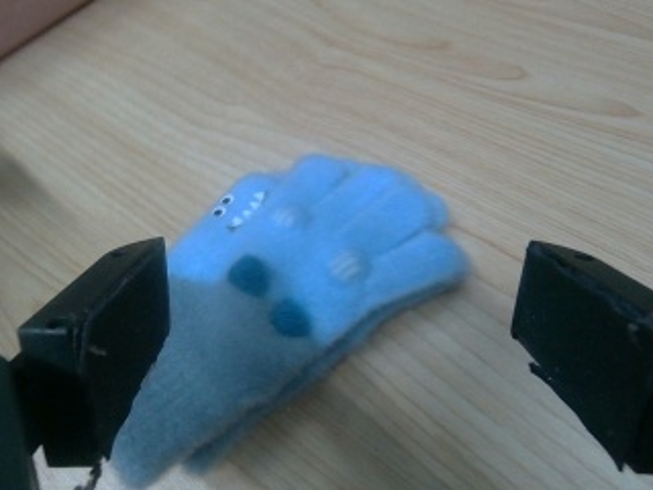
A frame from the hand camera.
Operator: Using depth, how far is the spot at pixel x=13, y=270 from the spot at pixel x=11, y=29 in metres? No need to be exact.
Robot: ~0.17 m
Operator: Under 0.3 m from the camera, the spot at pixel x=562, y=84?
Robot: yes
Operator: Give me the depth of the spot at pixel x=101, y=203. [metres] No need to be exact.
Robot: ~0.19 m
